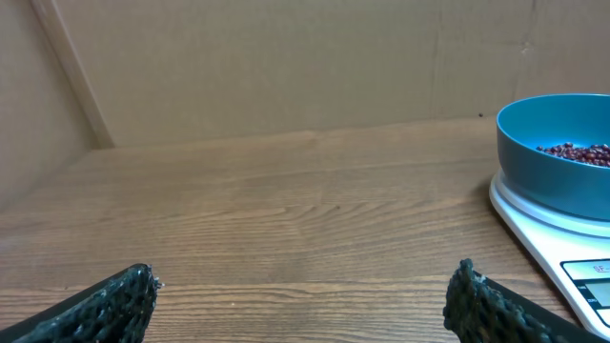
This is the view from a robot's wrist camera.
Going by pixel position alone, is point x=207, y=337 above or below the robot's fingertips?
Below
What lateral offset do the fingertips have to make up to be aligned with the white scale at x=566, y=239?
23.6 cm right
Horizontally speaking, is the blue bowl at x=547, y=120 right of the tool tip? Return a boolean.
True
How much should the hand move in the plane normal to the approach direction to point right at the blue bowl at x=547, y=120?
28.4 cm right and 3.2 cm down
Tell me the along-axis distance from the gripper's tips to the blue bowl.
28.0 cm
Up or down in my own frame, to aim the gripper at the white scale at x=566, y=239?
Down
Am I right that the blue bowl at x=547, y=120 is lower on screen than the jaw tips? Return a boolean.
False
